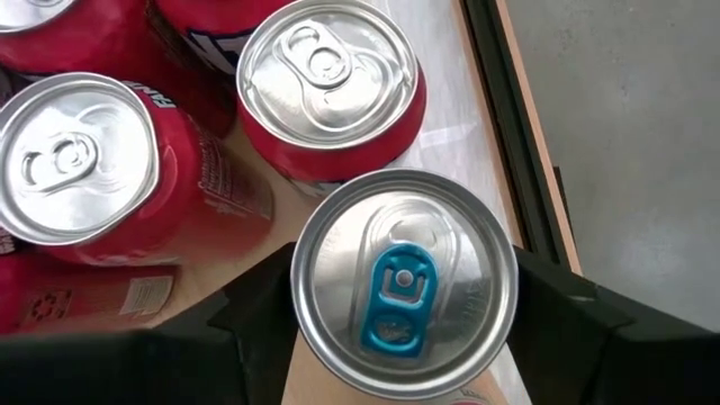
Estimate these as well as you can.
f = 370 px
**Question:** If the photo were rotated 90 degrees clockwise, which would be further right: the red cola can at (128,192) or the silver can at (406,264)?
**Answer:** the red cola can

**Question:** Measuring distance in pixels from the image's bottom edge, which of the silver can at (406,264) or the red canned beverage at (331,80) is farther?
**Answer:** the red canned beverage

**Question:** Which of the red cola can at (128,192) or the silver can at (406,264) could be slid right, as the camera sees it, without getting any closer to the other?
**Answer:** the silver can

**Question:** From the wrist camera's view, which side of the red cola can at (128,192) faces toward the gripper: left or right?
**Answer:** right

